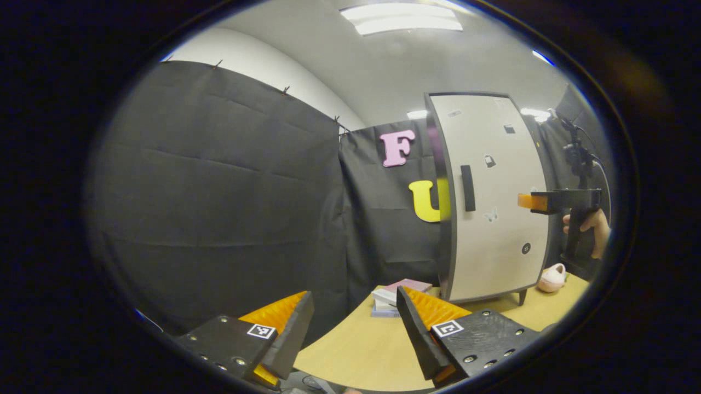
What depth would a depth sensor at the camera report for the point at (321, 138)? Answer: 50.0 inches.
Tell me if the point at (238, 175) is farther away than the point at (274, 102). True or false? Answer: False.
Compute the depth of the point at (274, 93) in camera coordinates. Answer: 34.7 inches.
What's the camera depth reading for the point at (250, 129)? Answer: 29.0 inches.
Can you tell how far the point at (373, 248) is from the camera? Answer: 44.7 inches.
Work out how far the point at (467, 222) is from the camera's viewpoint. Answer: 17.2 inches.
